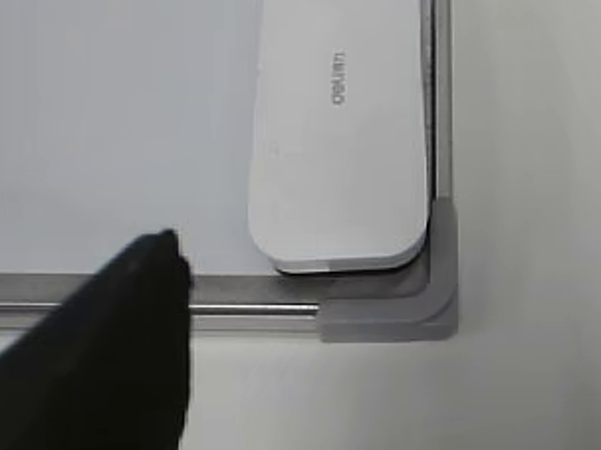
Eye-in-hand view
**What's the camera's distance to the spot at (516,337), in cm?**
34.3 cm.

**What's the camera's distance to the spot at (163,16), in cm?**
41.7 cm.

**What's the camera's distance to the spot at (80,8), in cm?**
42.4 cm.

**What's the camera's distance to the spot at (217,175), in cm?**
37.6 cm.

